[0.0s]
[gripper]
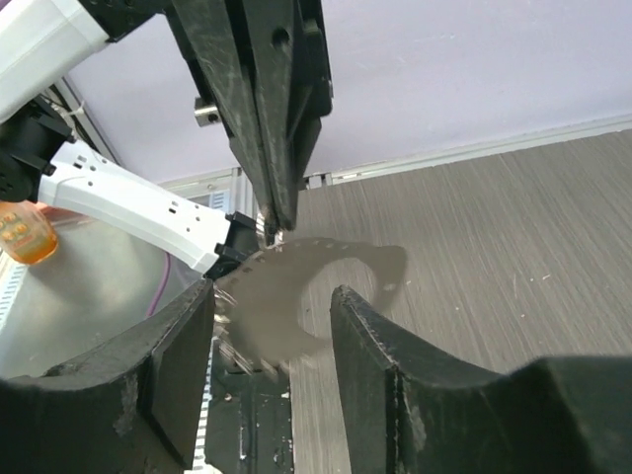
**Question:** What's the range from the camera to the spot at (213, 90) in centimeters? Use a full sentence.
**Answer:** The spot at (213, 90) has a depth from the camera of 18.6 cm.

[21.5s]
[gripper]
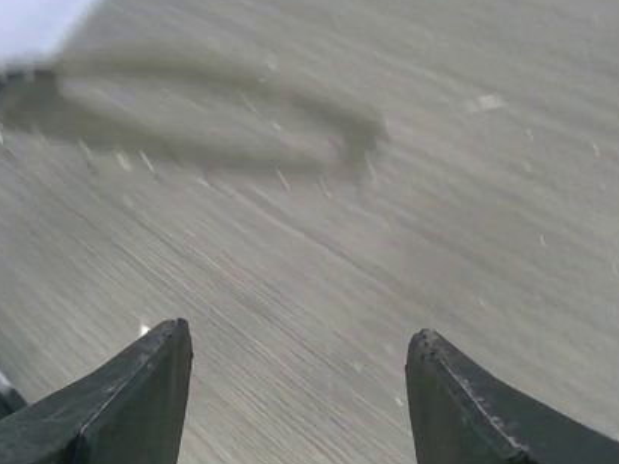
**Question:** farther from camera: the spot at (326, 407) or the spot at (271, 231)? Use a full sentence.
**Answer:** Of the spot at (326, 407) and the spot at (271, 231), the one farther from the camera is the spot at (271, 231).

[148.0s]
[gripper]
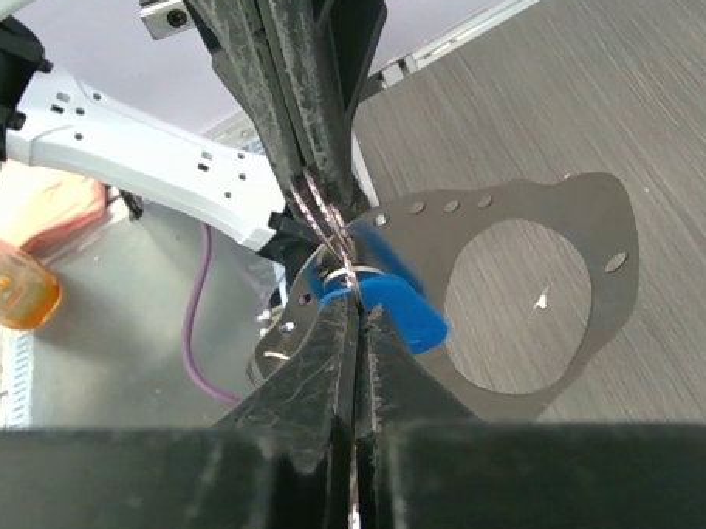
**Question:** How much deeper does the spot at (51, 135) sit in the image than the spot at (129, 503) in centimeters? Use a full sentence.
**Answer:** From the camera, the spot at (51, 135) is more distant than the spot at (129, 503) by 42.1 cm.

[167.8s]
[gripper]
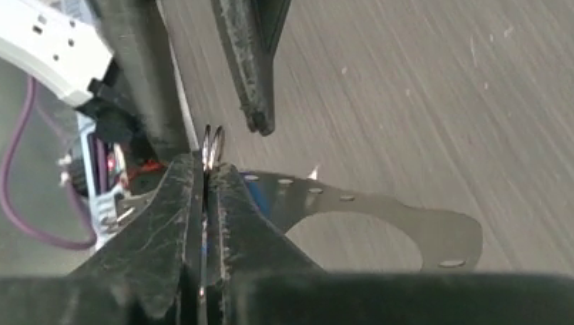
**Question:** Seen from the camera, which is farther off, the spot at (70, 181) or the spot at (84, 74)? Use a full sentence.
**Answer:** Of the pair the spot at (70, 181) and the spot at (84, 74), the one farther out is the spot at (70, 181).

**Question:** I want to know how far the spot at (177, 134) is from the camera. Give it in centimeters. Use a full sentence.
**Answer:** The camera sees the spot at (177, 134) at a depth of 15.7 cm.

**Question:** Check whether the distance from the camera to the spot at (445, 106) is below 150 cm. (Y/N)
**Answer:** Y

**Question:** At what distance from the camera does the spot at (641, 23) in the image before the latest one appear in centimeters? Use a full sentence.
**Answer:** The image puts the spot at (641, 23) in the image before the latest one at a depth of 62.1 cm.

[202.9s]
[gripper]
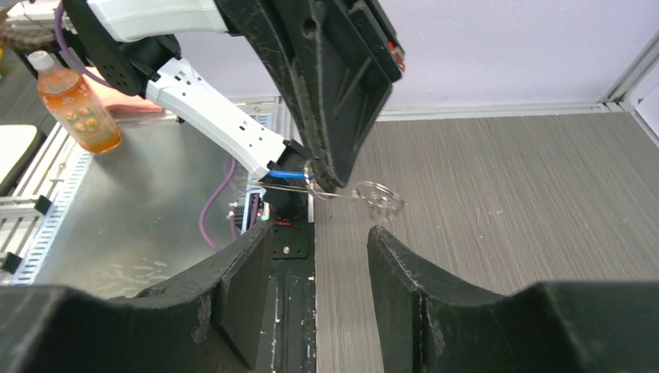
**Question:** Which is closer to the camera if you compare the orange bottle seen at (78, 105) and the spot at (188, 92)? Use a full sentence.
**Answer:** When the orange bottle seen at (78, 105) and the spot at (188, 92) are compared by distance to the camera, the closer is the spot at (188, 92).

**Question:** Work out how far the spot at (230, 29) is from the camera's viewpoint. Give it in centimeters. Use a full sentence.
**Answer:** The z-distance from the camera to the spot at (230, 29) is 31.1 cm.

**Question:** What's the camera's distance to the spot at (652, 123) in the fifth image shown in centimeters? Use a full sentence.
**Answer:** The distance between the lens and the spot at (652, 123) in the fifth image shown is 71.9 cm.

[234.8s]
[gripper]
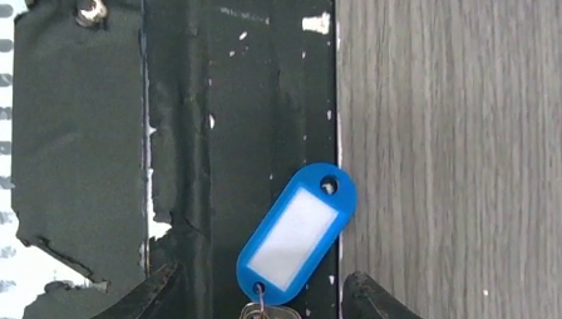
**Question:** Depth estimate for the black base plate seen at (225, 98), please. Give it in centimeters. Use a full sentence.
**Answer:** Relative to the camera, the black base plate seen at (225, 98) sits at a depth of 17.5 cm.

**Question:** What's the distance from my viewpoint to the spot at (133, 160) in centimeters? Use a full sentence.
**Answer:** In camera coordinates, the spot at (133, 160) has a depth of 17.1 cm.

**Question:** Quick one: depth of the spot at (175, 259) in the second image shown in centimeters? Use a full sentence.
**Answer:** Measured from the camera, the spot at (175, 259) in the second image shown is 49.5 cm away.

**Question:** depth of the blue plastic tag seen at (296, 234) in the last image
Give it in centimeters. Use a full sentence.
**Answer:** The image puts the blue plastic tag seen at (296, 234) in the last image at a depth of 16.7 cm.

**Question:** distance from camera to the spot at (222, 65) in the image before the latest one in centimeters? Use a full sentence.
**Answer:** The spot at (222, 65) in the image before the latest one appears at a camera distance of 72.9 cm.

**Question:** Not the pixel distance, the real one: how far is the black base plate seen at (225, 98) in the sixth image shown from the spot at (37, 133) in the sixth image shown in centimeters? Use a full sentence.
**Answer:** The estimated distance from the spot at (37, 133) in the sixth image shown to the black base plate seen at (225, 98) in the sixth image shown is 6.0 cm.

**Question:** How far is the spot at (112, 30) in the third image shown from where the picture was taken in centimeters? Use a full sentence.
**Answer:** The z-distance from the camera to the spot at (112, 30) in the third image shown is 71.9 cm.

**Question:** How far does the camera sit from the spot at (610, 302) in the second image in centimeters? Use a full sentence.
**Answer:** From the lens, the spot at (610, 302) in the second image is about 36.9 cm away.

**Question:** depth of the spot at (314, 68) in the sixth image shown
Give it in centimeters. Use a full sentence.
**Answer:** The estimated depth of the spot at (314, 68) in the sixth image shown from the camera is 17.7 cm.

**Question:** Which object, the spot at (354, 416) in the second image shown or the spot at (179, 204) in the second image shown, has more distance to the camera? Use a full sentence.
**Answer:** Between the spot at (354, 416) in the second image shown and the spot at (179, 204) in the second image shown, the greater distance from the camera belongs to the spot at (179, 204) in the second image shown.

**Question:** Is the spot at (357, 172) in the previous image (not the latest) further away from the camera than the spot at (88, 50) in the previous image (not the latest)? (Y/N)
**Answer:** Y

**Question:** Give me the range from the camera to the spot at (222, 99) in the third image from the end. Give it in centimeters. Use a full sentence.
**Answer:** The distance between the camera and the spot at (222, 99) in the third image from the end comes out to 66.1 cm.

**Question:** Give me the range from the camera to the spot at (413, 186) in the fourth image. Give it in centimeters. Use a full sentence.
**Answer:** Along the camera's viewing axis, the spot at (413, 186) in the fourth image is 58.7 cm out.

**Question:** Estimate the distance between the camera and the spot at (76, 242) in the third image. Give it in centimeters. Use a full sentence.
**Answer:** The spot at (76, 242) in the third image is at a depth of 88.1 cm.

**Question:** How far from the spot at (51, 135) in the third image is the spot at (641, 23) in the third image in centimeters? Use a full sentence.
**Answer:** In the real scene, the spot at (641, 23) in the third image and the spot at (51, 135) in the third image are separated by 52.8 cm, point to point.

